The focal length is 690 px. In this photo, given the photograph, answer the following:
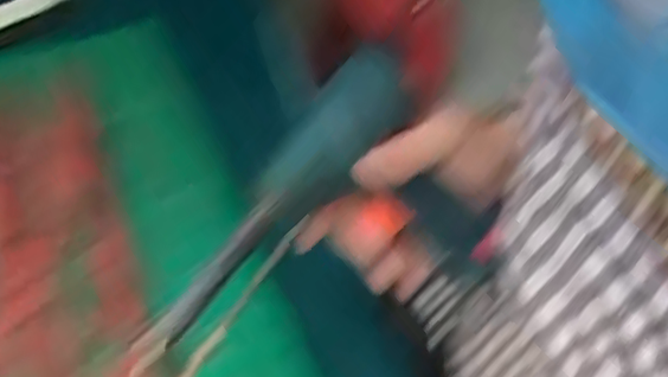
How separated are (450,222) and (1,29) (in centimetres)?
39.6

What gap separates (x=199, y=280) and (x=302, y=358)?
97 millimetres

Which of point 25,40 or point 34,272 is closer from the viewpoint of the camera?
point 34,272

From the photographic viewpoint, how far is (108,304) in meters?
0.40

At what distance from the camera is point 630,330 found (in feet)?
0.88

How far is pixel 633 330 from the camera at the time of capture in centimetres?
26.8

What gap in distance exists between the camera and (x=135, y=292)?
40.3cm

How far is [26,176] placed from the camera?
0.47 meters

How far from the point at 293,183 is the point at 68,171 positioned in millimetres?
227

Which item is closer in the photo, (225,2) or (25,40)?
(25,40)

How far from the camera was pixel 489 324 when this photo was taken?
17.08 inches

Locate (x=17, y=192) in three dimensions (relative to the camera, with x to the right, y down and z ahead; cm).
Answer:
(-20.8, 0.3, 45.7)

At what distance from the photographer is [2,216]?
43.2 centimetres

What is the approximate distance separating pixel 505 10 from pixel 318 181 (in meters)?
2.00

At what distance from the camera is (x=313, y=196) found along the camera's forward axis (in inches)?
12.81

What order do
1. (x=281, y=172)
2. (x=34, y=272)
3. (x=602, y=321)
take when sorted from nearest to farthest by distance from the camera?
(x=602, y=321)
(x=281, y=172)
(x=34, y=272)

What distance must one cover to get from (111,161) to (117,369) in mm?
165

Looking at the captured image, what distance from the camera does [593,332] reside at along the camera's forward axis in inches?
11.12

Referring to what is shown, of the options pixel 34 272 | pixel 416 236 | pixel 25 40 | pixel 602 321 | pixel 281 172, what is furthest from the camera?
pixel 25 40

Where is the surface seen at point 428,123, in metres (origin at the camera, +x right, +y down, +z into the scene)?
(0.046, -0.032, 0.342)

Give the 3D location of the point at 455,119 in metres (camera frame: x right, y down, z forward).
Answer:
(0.061, -0.035, 0.348)

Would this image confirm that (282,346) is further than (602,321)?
Yes
